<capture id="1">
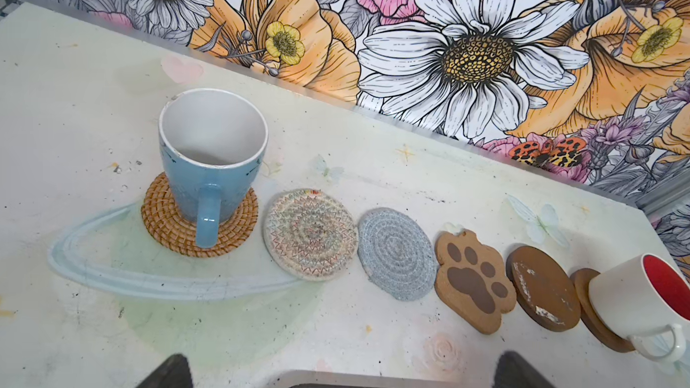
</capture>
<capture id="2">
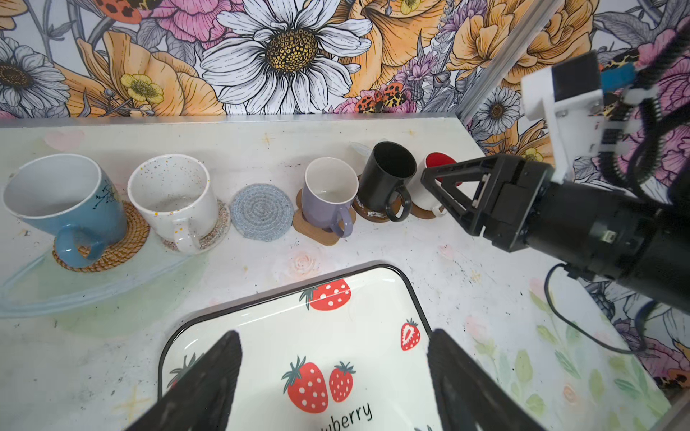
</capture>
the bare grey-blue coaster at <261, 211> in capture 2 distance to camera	422 millimeters
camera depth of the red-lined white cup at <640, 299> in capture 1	408 millimeters
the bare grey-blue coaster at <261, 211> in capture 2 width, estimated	108 millimeters
